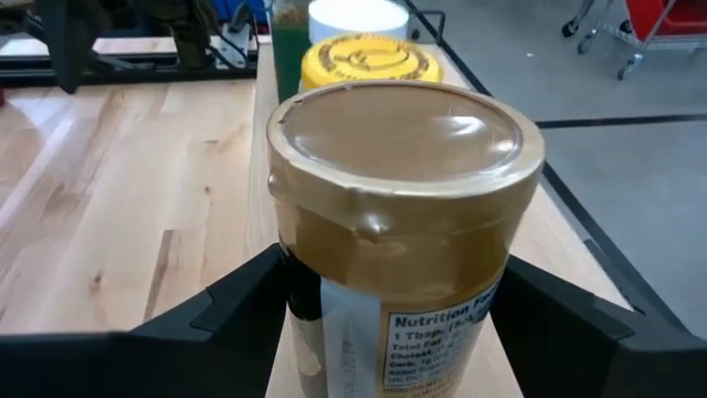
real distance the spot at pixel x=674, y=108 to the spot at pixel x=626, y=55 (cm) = 74
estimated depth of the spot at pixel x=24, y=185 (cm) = 42
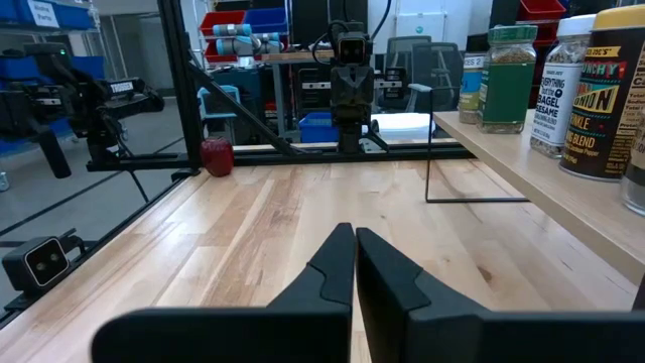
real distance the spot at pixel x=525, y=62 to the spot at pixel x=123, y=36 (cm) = 586
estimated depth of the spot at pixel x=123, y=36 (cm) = 480
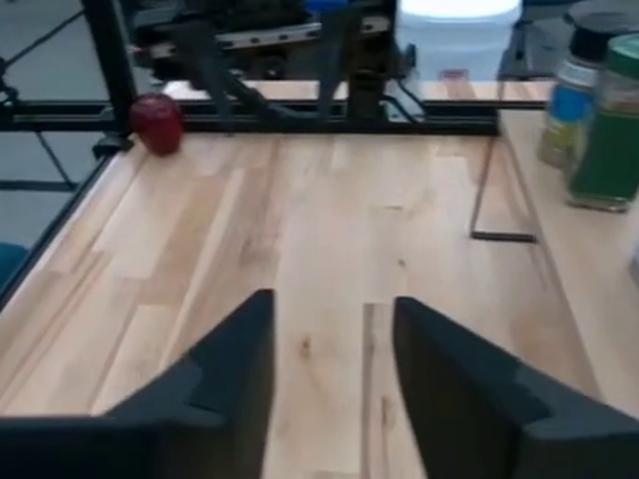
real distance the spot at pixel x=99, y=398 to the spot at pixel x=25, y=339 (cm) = 11
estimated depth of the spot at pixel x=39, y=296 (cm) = 50
